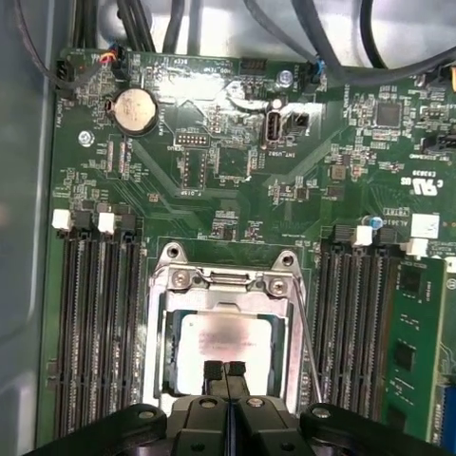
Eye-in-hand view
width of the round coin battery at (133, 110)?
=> 0.022m
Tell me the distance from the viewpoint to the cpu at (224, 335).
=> 0.177m
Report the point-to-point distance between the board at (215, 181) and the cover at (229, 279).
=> 0.048m
